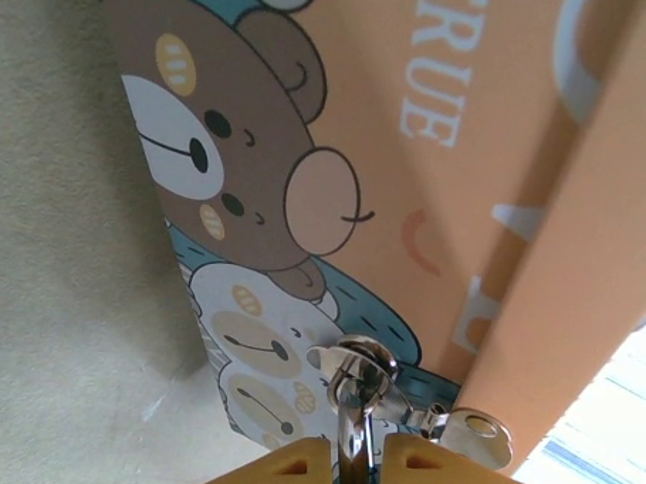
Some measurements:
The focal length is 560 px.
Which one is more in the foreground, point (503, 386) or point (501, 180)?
point (501, 180)
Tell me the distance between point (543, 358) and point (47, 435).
around 10.6cm
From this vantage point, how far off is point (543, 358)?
around 7.6cm
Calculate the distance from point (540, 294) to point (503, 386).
around 2.2cm
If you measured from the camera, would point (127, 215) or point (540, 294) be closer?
point (540, 294)
